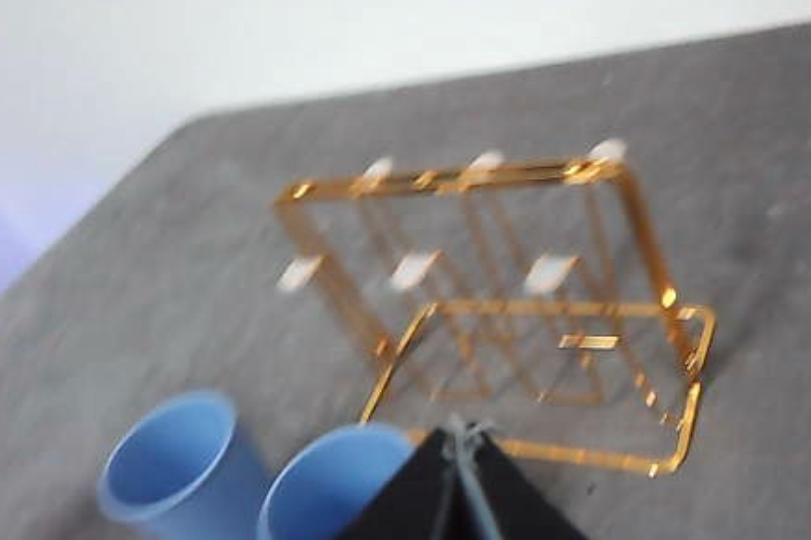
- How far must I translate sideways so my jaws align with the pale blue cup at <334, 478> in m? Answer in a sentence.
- I'd say 0.07 meters to the left.
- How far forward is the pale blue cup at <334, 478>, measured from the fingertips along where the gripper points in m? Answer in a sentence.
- The pale blue cup at <334, 478> is 0.26 meters ahead.
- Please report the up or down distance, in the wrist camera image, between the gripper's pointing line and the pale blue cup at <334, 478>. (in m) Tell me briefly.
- Estimate: 0.18 meters down.
